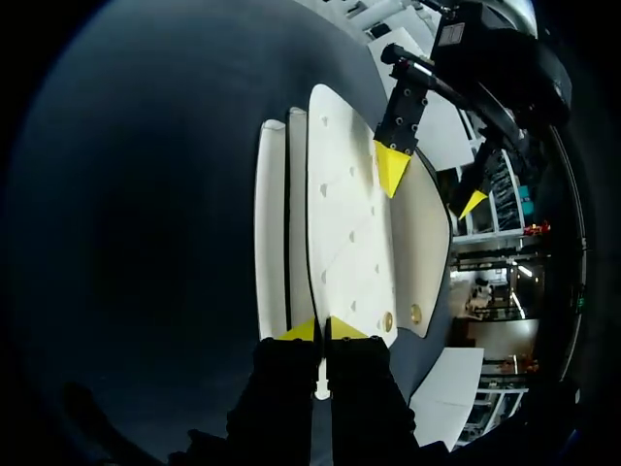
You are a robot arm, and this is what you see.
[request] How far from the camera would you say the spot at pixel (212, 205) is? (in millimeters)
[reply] 118 millimeters
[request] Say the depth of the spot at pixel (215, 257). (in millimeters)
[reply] 117 millimeters
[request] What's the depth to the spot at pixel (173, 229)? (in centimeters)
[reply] 9.9 centimeters
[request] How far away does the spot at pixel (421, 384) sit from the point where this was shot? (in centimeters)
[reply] 34.9 centimeters
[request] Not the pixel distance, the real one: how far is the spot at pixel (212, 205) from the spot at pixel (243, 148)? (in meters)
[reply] 0.052 meters
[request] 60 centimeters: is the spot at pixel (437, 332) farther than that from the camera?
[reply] no
